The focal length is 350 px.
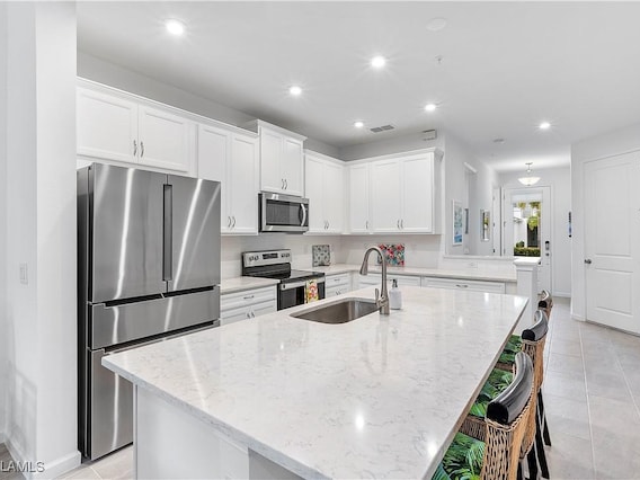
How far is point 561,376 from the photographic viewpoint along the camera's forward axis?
328 cm

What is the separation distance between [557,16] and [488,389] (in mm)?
2371

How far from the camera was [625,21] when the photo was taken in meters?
2.31

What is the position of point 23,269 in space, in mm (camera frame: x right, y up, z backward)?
(-1778, -179, -2134)

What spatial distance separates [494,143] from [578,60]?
9.10ft

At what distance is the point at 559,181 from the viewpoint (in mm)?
7673

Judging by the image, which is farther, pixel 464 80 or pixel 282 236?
pixel 282 236

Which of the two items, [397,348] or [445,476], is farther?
[397,348]

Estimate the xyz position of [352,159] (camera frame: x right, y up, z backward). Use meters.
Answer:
(0.51, 1.28, -5.56)

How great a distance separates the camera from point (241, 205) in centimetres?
359

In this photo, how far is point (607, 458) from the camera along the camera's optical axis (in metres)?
2.07

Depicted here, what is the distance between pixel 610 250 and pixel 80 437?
634 centimetres

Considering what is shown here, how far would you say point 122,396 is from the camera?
2.20 m

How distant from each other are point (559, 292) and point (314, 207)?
250 inches

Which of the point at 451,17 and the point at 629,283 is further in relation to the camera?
the point at 629,283

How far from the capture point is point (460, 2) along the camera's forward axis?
6.99 feet

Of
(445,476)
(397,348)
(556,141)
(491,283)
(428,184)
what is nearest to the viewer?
(445,476)

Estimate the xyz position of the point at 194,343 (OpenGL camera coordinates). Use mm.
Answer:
(-512, -421, -1440)

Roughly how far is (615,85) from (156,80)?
435 centimetres

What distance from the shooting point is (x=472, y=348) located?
4.41 ft

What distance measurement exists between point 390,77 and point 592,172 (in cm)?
402

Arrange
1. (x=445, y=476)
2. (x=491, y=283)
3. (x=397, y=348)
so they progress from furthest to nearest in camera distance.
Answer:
(x=491, y=283)
(x=397, y=348)
(x=445, y=476)

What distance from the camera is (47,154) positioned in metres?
2.00
